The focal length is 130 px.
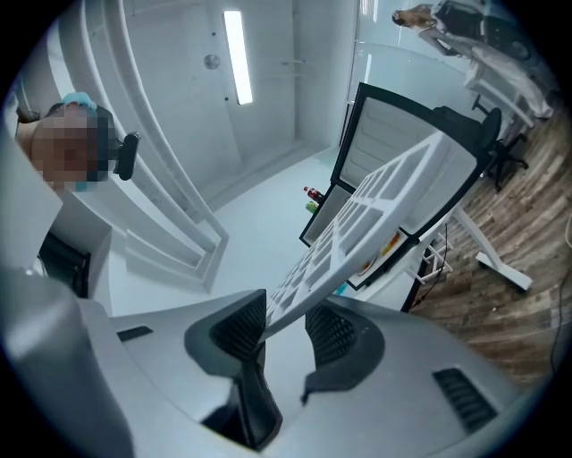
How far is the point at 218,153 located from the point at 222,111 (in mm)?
654

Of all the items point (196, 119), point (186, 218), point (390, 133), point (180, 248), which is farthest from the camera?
point (196, 119)

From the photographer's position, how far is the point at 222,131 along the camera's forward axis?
168.8cm

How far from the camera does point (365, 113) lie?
32.6 centimetres

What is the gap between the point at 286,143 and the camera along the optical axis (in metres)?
2.738

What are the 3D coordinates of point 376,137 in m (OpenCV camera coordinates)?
(0.295, -0.296, 0.349)

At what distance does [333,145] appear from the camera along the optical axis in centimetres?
239.3

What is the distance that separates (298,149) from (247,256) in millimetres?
2459

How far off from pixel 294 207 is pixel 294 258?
2.145 feet

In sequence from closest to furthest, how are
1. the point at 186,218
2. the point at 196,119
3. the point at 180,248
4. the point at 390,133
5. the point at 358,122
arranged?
the point at 390,133
the point at 358,122
the point at 186,218
the point at 180,248
the point at 196,119

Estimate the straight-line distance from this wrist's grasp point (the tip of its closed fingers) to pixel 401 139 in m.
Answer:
0.513

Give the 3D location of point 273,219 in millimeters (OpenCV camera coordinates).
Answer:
(-170, -84, 1572)

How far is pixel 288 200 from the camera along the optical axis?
171.5 centimetres

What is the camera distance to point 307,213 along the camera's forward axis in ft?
5.182

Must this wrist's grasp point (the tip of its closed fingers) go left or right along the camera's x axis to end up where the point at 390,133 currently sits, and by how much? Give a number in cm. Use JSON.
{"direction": "right", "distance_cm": 32.8}

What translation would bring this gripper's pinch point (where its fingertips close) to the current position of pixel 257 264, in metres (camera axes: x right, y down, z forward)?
(-0.287, 0.320, 1.188)

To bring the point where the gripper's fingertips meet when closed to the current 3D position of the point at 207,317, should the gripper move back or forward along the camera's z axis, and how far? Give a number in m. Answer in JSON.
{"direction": "back", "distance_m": 0.053}

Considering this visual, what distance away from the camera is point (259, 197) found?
179.6 centimetres

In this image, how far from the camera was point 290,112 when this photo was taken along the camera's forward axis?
7.325 ft

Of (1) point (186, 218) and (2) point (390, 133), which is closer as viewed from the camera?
(2) point (390, 133)

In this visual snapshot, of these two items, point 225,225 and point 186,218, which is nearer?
point 186,218

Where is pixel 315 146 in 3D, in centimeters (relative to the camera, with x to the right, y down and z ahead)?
(62.6, -177.3, 268.0)

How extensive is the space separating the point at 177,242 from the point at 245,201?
0.993m

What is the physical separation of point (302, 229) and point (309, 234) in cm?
64.4

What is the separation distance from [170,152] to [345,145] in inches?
37.33

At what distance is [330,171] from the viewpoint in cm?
200.7

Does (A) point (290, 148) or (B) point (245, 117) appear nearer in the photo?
(B) point (245, 117)
